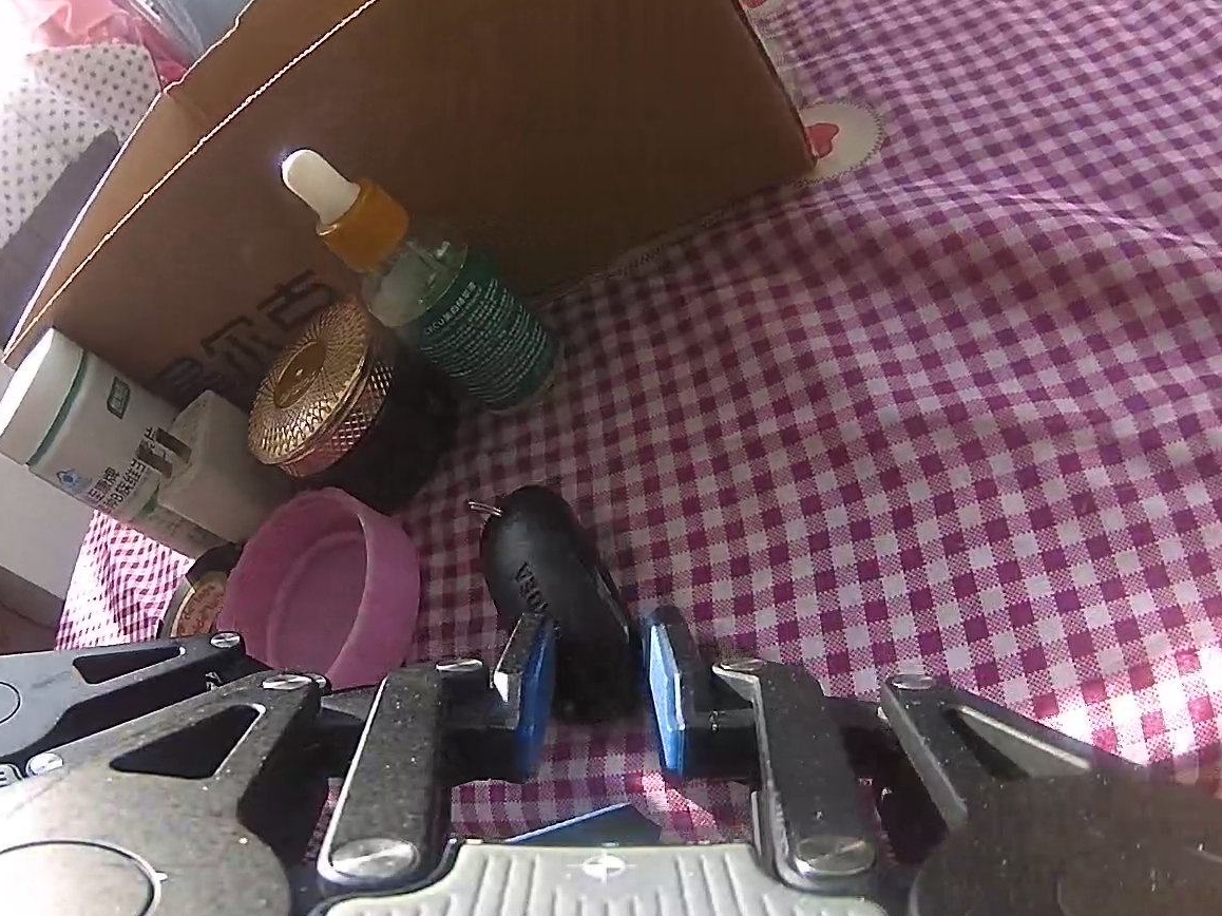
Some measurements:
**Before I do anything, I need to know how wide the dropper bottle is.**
About 2.8 centimetres

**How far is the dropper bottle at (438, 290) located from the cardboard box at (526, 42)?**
About 6.5 centimetres

